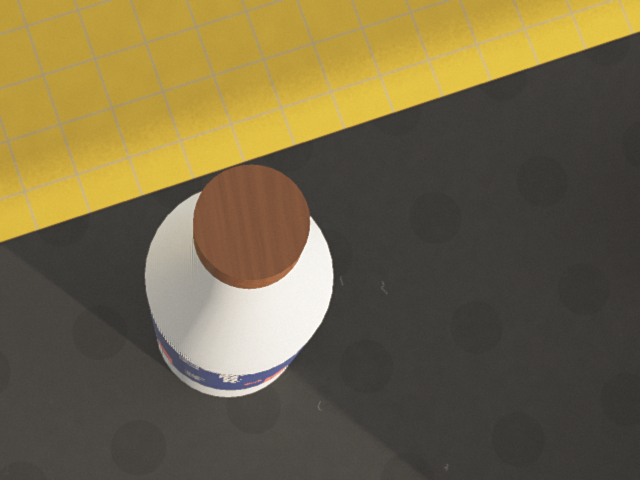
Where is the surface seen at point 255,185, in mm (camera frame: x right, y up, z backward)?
(-17, 14, -364)

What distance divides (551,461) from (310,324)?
7.39 inches

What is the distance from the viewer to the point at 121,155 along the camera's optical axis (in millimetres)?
1511

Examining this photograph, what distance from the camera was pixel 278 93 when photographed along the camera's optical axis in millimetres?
1538

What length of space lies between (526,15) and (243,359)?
3.938ft

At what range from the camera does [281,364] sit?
1.567ft

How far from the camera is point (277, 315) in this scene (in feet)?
1.39

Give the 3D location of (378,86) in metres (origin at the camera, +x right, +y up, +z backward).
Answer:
(0.064, 0.168, -1.550)

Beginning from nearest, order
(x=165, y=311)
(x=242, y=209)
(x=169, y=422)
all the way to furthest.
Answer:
(x=242, y=209) < (x=165, y=311) < (x=169, y=422)

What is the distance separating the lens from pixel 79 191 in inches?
59.08

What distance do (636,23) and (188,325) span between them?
1.25 metres

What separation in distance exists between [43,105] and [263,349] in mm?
1124

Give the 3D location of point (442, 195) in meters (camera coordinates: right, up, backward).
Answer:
(0.052, 0.019, -0.606)

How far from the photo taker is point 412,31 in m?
1.56

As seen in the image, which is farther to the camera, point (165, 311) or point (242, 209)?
point (165, 311)

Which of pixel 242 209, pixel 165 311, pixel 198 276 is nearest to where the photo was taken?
pixel 242 209

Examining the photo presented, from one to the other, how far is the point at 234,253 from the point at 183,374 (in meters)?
0.19

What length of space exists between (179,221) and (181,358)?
62mm

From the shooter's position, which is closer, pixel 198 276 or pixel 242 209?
pixel 242 209

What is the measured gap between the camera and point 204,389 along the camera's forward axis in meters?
0.56

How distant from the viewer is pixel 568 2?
1.59 m

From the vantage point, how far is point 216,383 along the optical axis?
0.52 metres
